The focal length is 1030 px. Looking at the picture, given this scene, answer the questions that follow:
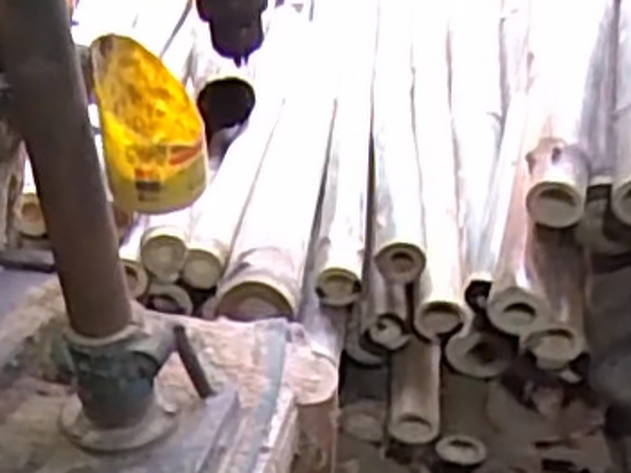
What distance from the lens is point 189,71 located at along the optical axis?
148.5 cm

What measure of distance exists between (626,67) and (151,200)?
0.479 meters

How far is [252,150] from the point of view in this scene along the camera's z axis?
1.309 m

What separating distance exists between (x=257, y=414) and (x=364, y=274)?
0.798ft

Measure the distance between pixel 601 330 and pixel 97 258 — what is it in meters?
0.537

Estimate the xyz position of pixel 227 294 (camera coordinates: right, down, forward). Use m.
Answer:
(-0.084, 0.055, 0.982)

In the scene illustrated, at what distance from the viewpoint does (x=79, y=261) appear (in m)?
0.683

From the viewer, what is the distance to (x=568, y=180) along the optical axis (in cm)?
91.2

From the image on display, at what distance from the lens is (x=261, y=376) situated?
2.807 ft

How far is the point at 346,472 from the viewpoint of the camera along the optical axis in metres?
1.148

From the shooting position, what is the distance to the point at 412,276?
1.034m

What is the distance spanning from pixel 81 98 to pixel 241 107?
2.281 ft

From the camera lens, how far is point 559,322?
913 mm

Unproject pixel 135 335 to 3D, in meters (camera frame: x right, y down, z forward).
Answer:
(-0.125, 0.069, 0.711)

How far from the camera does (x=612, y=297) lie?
1.079 metres

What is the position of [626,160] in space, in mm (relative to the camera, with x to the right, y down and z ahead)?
(257, -63, 931)

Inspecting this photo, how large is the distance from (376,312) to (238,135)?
1.193 feet

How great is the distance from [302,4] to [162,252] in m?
1.210
